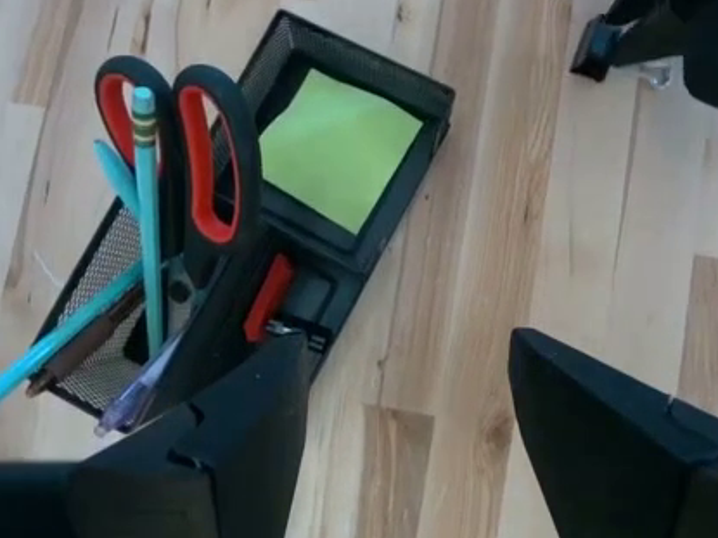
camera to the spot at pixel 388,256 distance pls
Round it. Approx. 32 centimetres
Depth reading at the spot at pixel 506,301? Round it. Approx. 32 centimetres
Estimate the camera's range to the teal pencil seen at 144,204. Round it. Approx. 22 centimetres
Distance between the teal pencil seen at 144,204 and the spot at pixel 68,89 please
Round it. Approx. 18 centimetres
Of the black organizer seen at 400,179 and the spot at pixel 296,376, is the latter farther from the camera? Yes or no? No
